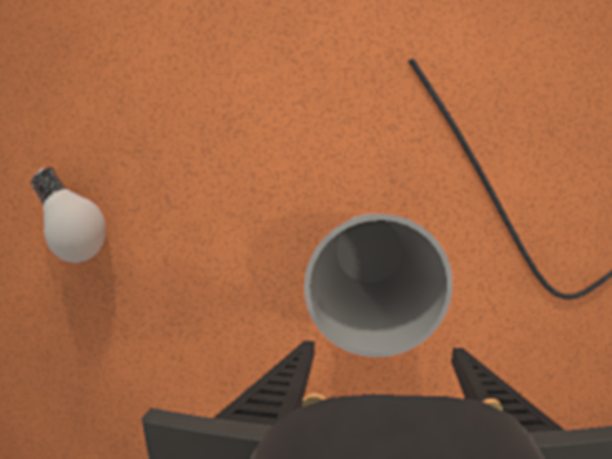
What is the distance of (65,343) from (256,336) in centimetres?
20.0

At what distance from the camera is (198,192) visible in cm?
35.1

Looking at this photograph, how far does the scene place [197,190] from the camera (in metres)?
0.35

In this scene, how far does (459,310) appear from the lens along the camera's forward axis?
345mm

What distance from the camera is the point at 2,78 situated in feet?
1.16

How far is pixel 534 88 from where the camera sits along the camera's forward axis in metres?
0.31

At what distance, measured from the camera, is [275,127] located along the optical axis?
33.8 centimetres

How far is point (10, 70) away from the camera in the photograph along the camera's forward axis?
352 mm

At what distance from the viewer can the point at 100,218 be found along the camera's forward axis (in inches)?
13.27

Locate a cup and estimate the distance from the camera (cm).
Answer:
(378, 285), 33.7 cm

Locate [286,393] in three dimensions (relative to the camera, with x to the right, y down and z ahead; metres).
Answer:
(-0.006, 0.043, 0.111)

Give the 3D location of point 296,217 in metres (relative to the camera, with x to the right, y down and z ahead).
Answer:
(-0.007, -0.010, 0.346)

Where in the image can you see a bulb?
[69,218]
